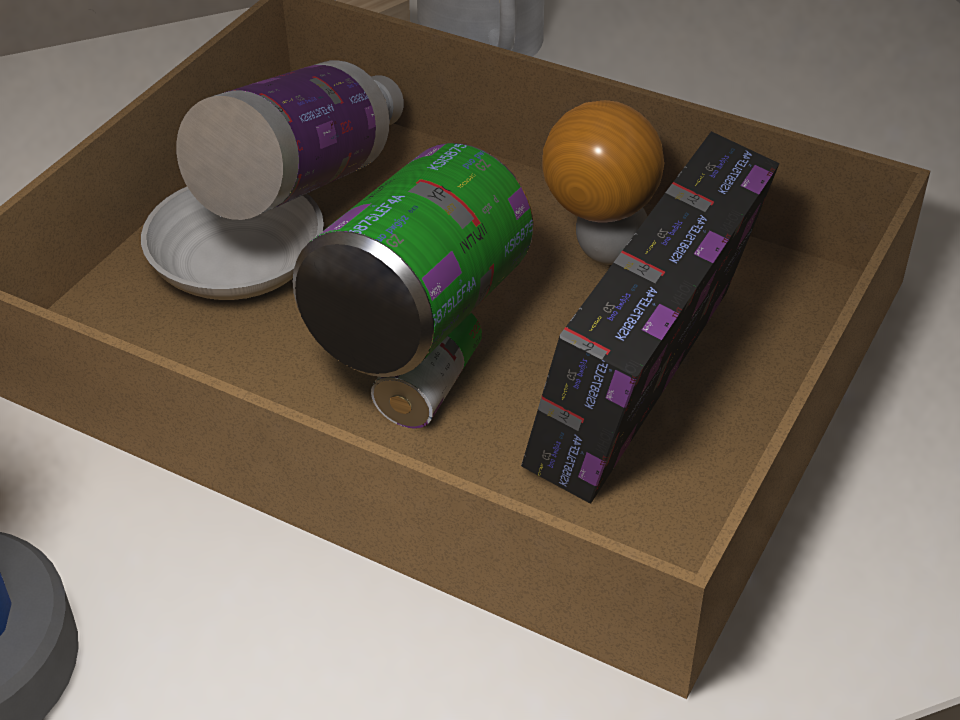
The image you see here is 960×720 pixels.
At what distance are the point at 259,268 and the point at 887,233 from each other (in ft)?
1.085

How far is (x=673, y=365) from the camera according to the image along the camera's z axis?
0.721 metres

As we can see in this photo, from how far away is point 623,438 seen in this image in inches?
26.60

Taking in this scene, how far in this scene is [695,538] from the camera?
66.7 cm

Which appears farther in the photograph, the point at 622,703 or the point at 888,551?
the point at 888,551

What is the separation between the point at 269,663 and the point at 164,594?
62mm

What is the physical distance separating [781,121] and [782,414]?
0.845ft

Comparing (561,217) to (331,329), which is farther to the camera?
(561,217)

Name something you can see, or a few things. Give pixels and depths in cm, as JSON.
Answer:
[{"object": "battery", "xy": [429, 380], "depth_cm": 70.2}, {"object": "bowl", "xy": [227, 246], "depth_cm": 81.5}]

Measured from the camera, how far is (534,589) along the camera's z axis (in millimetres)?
614

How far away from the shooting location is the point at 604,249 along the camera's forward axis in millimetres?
783

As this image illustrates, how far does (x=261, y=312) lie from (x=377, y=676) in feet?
0.782

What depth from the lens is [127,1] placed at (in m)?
1.270

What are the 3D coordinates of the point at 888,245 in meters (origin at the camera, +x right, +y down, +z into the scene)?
(0.196, -0.055, 0.704)

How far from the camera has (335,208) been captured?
33.26 inches

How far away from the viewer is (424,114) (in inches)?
34.96

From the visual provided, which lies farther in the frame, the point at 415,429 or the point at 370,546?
the point at 415,429

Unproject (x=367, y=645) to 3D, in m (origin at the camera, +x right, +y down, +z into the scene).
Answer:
(-0.048, 0.123, 0.630)
